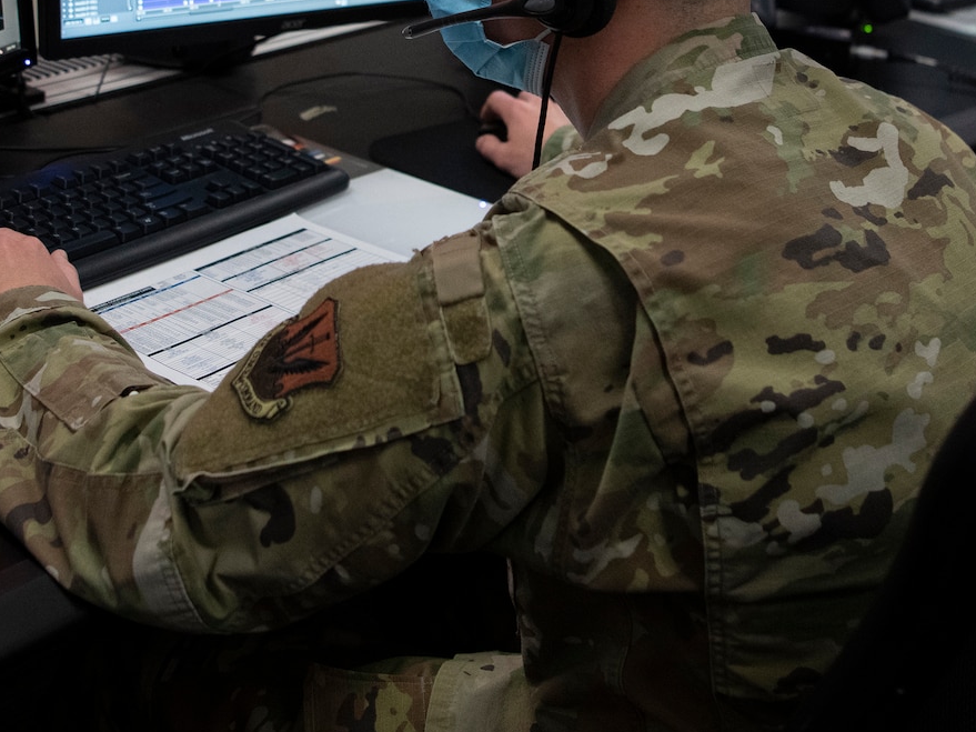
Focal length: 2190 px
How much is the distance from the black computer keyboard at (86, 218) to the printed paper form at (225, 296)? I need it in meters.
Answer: I'd say 0.13 m.
